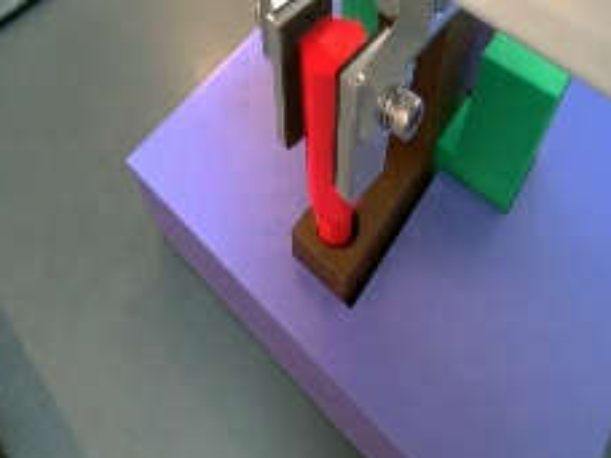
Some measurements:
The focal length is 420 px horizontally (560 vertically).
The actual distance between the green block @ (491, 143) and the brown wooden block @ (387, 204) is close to five centimetres.
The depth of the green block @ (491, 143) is eighteen centimetres.
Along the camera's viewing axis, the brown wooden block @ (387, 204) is nineteen centimetres out.
